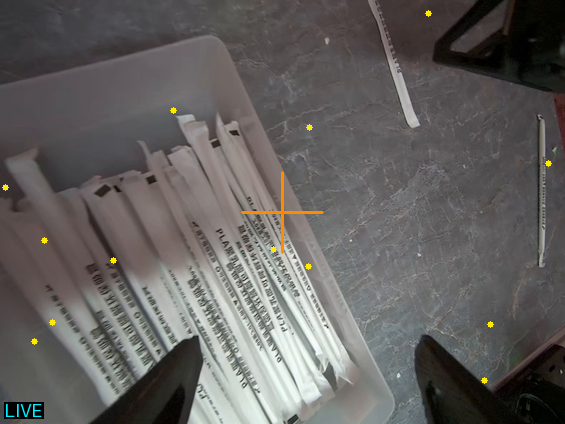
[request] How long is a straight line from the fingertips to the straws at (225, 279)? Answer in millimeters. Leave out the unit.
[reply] 122
